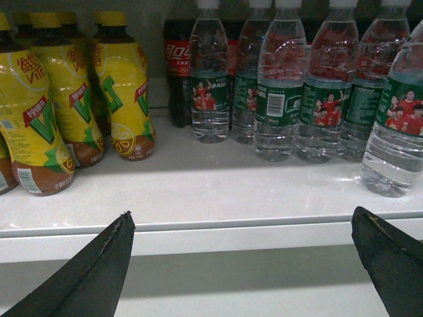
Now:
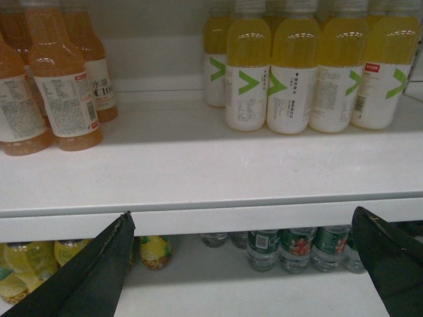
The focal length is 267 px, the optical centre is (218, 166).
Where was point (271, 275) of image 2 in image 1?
[287, 164]
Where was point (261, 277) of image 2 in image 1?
[273, 166]
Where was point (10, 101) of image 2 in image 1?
out of view
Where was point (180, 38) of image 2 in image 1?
out of view
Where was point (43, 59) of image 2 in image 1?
out of view
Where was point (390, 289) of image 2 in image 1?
on the gripper
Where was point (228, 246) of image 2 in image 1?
[229, 143]
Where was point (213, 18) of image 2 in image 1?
out of view
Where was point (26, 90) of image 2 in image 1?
out of view
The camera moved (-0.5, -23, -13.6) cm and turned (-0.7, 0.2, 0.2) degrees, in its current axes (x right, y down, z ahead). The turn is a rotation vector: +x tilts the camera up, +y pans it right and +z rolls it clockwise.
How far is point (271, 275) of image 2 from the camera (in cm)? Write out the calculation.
In image 1: (287, 164)
Lens distortion: small
Without the rotation = (287, 164) rotated by (0.7, -0.2, -0.2) degrees = (286, 161)
Disparity in y = 161 - 275 = -114 px
Pixels from centre = 161 - 166 = -5 px
Depth = (focal length * move down - pixels from centre * move ahead) / disparity = (267 * (-23) - (-5) * (-13.6)) / (-114) = (-6141 - 68) / (-114) = -6209 / (-114) = 54.5 cm
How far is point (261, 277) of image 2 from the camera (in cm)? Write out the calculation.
In image 1: (273, 166)
Lens distortion: small
Without the rotation = (273, 166) rotated by (0.7, -0.2, -0.2) degrees = (272, 163)
Disparity in y = 163 - 277 = -114 px
Pixels from centre = 163 - 166 = -3 px
Depth = (focal length * move down - pixels from centre * move ahead) / disparity = (267 * (-23) - (-3) * (-13.6)) / (-114) = (-6141 - 40.8) / (-114) = -6181.8 / (-114) = 54.2 cm
